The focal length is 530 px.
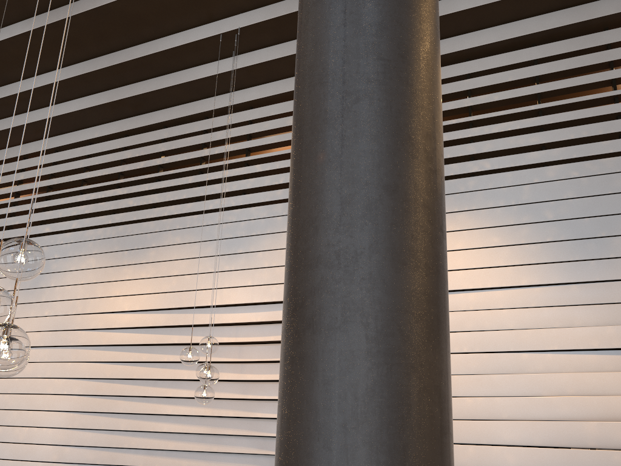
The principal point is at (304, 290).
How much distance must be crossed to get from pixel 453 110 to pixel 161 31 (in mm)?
3218

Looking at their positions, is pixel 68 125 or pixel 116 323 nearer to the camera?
pixel 116 323

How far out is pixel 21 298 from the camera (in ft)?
21.4

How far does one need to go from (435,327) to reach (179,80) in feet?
18.9

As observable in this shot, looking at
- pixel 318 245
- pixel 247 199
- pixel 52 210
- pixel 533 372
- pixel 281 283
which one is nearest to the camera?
pixel 318 245

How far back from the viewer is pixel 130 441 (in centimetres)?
572

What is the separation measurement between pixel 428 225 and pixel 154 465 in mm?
5278

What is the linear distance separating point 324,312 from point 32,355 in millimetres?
6104

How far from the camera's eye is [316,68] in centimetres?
125

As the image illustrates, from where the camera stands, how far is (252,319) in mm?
5292

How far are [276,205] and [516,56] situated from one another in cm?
266

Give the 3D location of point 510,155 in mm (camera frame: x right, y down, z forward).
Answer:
(1863, -1224, 4821)

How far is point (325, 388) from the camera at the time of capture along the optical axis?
1.02 m

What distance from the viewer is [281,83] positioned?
5.85 metres

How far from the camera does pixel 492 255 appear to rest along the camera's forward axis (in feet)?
14.8

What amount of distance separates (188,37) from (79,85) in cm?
168

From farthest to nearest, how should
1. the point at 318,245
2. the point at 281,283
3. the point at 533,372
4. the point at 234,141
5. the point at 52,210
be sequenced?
the point at 52,210 → the point at 234,141 → the point at 281,283 → the point at 533,372 → the point at 318,245

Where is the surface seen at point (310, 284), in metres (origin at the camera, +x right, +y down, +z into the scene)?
(0.01, -0.01, 1.10)

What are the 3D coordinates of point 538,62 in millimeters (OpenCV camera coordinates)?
(2164, -2114, 4945)

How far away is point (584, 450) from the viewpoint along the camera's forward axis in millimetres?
3363

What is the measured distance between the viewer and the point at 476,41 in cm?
503

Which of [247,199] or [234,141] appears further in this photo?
[234,141]

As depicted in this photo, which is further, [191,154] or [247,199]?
[191,154]
